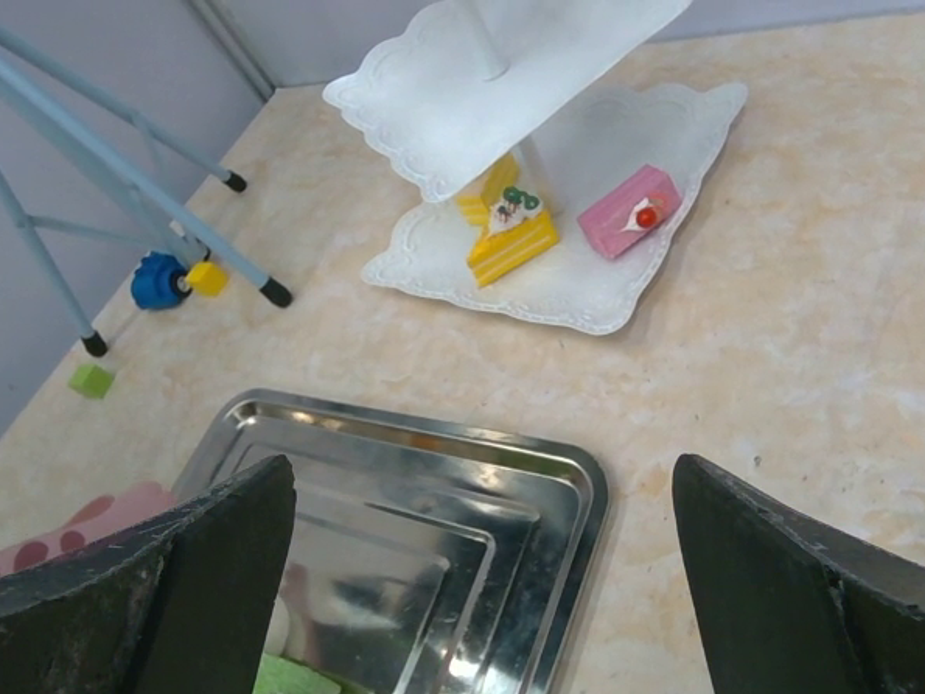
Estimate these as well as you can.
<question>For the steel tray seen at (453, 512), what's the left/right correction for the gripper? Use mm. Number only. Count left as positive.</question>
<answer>26</answer>
